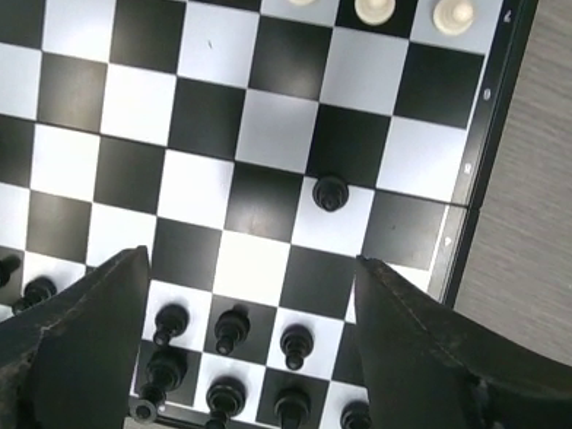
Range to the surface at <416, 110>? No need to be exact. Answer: about 24 cm
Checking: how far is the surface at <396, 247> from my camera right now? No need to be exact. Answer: about 26 cm
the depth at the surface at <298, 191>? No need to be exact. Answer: about 25 cm
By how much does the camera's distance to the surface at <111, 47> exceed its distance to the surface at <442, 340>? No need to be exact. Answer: about 15 cm
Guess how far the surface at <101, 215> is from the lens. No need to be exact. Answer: about 26 cm
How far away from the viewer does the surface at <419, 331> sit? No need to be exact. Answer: about 9 cm
